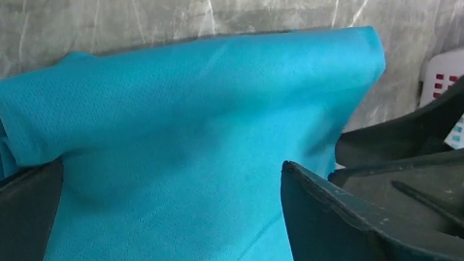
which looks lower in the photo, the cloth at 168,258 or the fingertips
the cloth at 168,258
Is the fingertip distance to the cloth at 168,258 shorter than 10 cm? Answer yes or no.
yes
